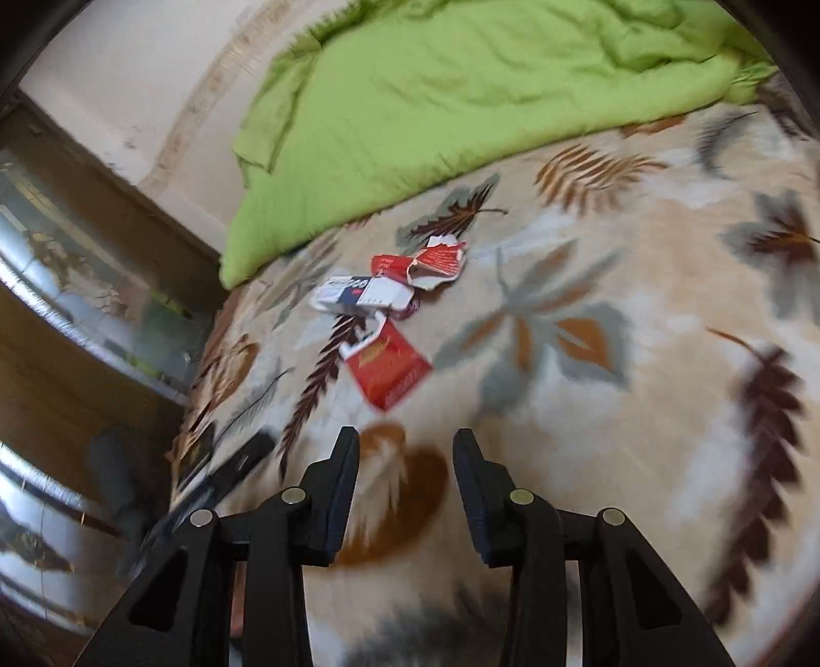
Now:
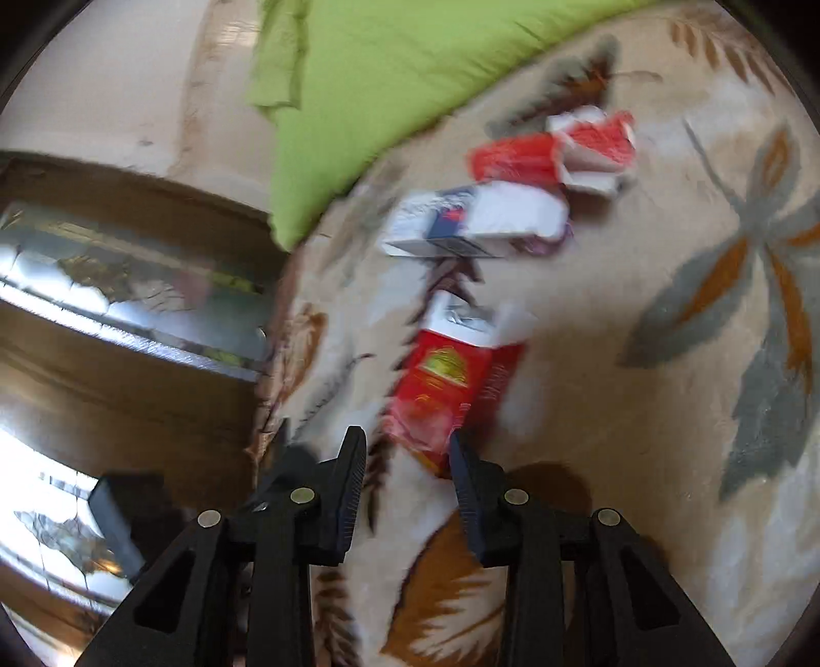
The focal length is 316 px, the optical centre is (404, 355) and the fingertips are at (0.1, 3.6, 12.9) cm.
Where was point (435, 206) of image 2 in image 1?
[349, 285]
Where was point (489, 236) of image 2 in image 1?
[371, 305]
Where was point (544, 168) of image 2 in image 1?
[402, 274]
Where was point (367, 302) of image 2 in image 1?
[297, 336]
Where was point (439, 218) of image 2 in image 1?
[349, 293]
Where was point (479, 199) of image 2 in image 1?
[370, 284]
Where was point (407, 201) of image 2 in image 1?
[334, 276]
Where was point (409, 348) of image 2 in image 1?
[319, 366]
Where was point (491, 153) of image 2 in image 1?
[382, 259]
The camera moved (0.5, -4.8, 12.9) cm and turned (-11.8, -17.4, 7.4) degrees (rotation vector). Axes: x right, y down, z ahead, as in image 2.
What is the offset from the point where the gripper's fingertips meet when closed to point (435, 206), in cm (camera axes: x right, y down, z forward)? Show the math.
Same point in image 1: (349, 285)
Lens distortion: small
Corrected for the turn = (349, 285) rotated by (11.8, 17.4, -7.4) degrees = (432, 215)
Parallax in y = 215 - 206 = 9 px, too small to triangulate
Estimated depth: about 16.4 cm
Right of the camera: about 1.7 cm
Down from the camera: about -8.4 cm
From the fingertips = (right, down, depth) - fingertips = (1.7, -8.4, 16.4) - (0.1, 3.6, 12.9) = (1.6, -12.0, 3.5) cm
If I closed now, would that point be between the fingertips? no
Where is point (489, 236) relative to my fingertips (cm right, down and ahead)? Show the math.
Same point in image 1: (371, 305)
Lens distortion: too large to triangulate
Estimated depth: about 13.2 cm
Right of the camera: about 3.8 cm
Down from the camera: about -5.4 cm
From the fingertips = (right, down, depth) - fingertips = (3.8, -5.4, 13.2) - (0.1, 3.6, 12.9) = (3.7, -9.0, 0.3) cm
If I closed now, would that point be between the fingertips? no
